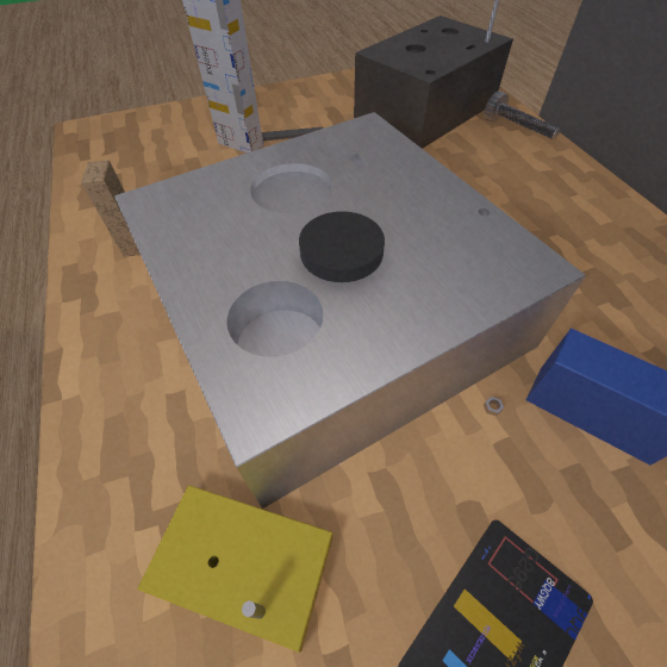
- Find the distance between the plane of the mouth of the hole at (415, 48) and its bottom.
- 0.5 cm
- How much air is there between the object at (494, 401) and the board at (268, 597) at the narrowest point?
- 11.7 cm
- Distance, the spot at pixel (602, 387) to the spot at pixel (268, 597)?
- 19.4 cm
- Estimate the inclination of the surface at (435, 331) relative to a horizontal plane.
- 0 deg
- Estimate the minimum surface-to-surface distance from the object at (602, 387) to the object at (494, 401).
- 1.7 cm
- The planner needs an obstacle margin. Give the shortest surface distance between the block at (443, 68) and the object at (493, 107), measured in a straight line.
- 1.4 cm
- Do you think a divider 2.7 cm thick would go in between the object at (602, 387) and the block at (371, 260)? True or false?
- false
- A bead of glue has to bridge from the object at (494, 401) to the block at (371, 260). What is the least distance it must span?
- 1.3 cm
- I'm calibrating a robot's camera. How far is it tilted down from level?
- 54 deg
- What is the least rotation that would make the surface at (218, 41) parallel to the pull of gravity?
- 0 deg
